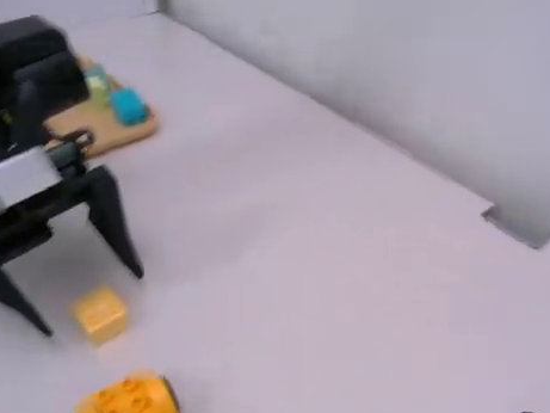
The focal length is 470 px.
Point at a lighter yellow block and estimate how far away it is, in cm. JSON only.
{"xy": [99, 312], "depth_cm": 35.0}
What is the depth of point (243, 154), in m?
0.539
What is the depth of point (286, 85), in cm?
70.2
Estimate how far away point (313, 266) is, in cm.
41.8
